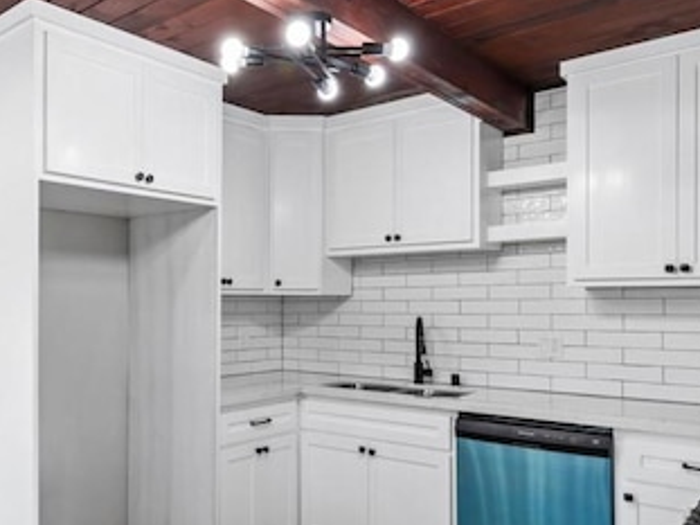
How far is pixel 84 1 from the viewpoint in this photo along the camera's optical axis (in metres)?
2.51

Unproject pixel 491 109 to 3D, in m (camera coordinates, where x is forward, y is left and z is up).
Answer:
(3.52, -0.63, 0.72)

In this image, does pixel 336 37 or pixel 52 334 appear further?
pixel 52 334

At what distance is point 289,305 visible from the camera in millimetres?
4602

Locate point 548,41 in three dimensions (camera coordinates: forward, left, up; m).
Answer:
(3.24, -0.80, 0.93)

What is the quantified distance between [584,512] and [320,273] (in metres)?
1.83

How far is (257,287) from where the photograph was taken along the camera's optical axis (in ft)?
13.2

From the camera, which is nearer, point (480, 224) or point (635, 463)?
point (635, 463)

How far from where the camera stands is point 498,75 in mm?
3560

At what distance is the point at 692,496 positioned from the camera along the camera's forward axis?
2910 mm

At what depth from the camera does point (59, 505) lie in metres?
3.23

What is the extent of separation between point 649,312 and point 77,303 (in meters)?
2.74

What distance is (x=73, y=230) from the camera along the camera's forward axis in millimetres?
3362

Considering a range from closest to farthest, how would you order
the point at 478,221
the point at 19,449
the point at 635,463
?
the point at 19,449 < the point at 635,463 < the point at 478,221

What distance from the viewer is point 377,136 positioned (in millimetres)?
4039

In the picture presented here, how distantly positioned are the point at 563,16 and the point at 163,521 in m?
2.88

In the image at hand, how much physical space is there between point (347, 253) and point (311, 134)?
0.74 m

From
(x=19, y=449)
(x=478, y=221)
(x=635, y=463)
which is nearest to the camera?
(x=19, y=449)

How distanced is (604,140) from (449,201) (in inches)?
29.9

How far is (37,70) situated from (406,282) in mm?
2465

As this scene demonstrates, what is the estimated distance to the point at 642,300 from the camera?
11.9 ft

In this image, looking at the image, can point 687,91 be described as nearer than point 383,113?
Yes

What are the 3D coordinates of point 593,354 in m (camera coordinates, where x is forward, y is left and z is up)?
(3.73, -1.15, -0.46)
